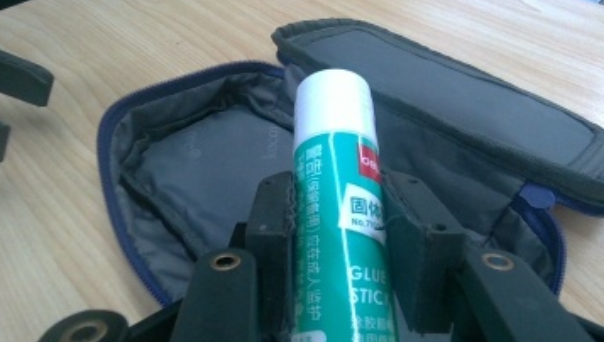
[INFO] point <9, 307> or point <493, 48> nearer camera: point <9, 307>
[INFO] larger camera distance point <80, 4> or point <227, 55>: point <80, 4>
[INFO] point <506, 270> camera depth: 2.7 inches
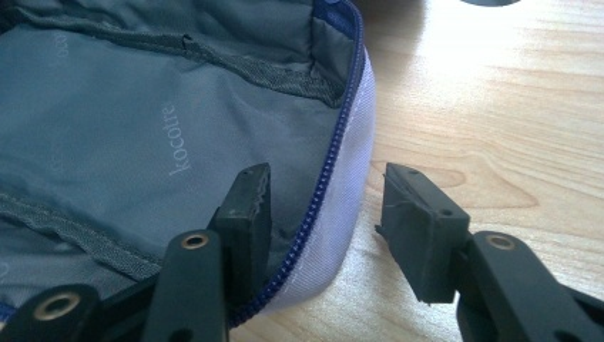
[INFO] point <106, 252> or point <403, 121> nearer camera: point <106, 252>
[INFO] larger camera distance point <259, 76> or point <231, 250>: point <259, 76>
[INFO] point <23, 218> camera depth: 3.9 inches
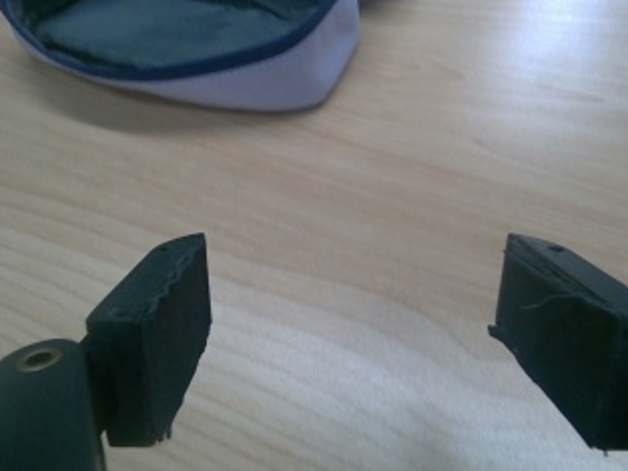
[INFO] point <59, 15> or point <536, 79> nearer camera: point <536, 79>
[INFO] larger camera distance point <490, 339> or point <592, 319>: point <490, 339>
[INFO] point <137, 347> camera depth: 2.6 inches
